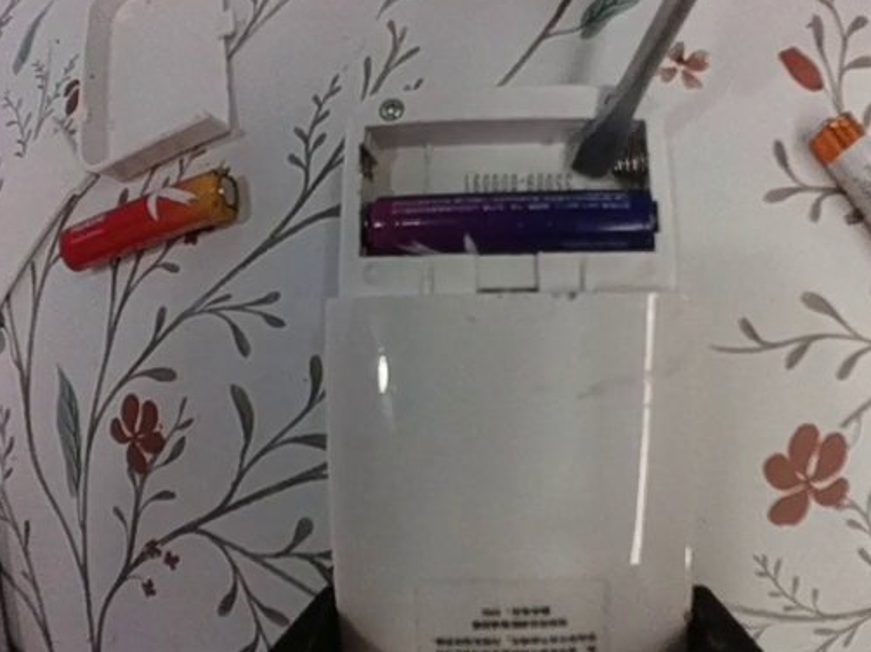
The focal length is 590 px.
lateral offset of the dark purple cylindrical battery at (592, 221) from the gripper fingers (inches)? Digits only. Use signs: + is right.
0.4
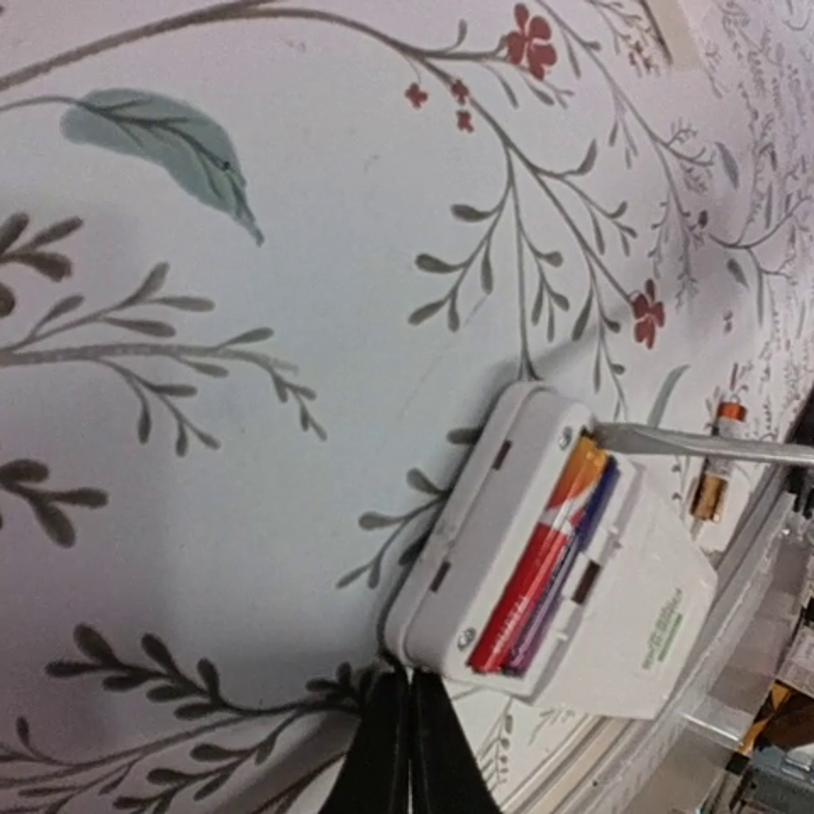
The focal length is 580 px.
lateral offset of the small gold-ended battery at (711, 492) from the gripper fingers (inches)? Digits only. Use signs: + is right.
4.1
